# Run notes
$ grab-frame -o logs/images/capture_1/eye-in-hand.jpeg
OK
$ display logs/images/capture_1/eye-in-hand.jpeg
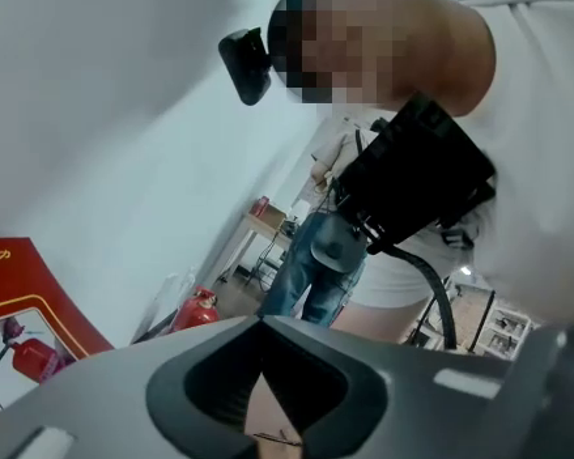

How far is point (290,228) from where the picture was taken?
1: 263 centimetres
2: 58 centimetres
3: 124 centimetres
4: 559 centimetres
3
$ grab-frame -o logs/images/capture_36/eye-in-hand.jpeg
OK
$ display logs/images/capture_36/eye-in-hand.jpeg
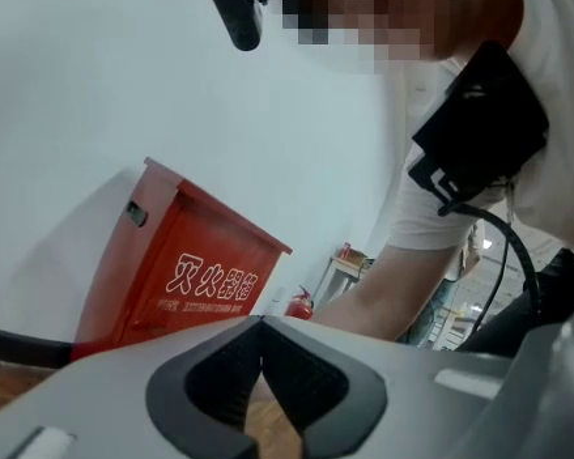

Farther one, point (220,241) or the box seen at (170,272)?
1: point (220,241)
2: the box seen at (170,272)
1
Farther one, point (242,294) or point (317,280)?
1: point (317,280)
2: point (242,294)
1
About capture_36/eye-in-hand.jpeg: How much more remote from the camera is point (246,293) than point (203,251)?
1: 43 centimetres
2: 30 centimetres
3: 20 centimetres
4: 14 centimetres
4
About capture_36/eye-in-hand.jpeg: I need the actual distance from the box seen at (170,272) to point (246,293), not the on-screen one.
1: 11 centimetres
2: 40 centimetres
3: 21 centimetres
3
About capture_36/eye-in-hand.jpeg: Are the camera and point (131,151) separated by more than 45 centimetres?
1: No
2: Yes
1
